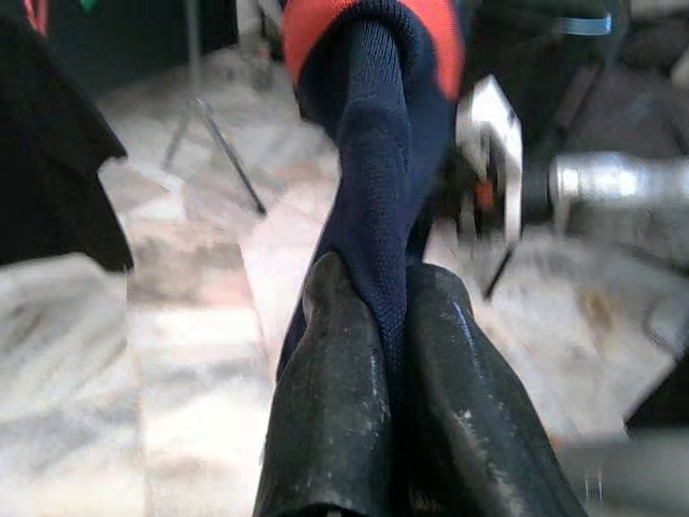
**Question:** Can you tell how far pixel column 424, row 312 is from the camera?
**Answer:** 6.7 cm

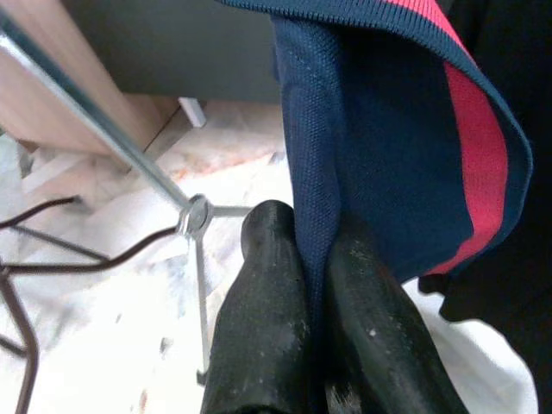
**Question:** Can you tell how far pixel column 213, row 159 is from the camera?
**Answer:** 115.4 cm

